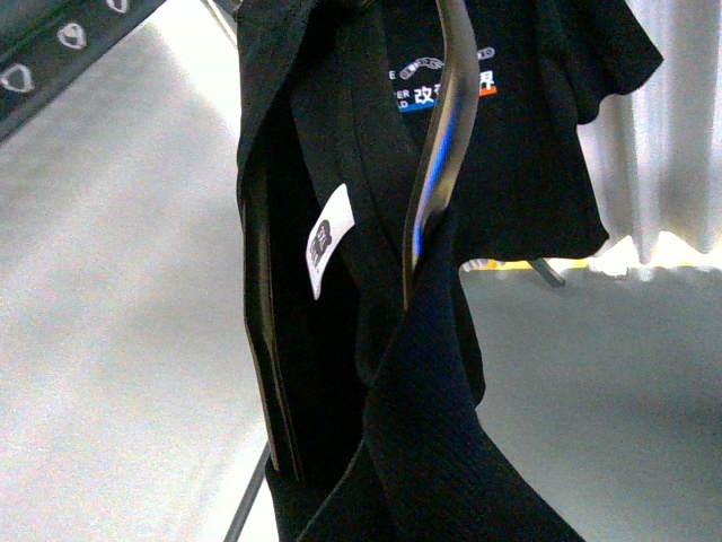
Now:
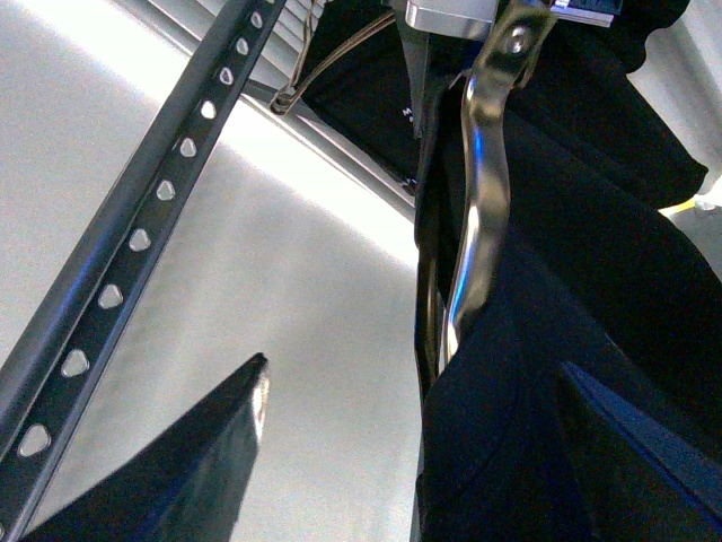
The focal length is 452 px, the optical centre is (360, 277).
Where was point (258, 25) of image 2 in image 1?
out of view
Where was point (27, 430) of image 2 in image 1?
out of view
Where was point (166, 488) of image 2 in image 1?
on the gripper
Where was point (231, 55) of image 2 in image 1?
out of view
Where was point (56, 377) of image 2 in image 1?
out of view
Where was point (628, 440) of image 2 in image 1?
on the gripper
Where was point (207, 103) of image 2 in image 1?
out of view
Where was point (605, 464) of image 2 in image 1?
on the gripper
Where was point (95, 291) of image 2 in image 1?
out of view
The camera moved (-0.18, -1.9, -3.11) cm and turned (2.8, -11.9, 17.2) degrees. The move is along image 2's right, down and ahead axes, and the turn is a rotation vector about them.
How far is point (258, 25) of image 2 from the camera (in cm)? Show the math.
Match in image 1: out of view, so can't triangulate
Depth by eye ≈ 54.5 cm
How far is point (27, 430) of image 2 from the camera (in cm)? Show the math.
Match in image 1: out of view, so can't triangulate
Depth by eye ≈ 29.3 cm
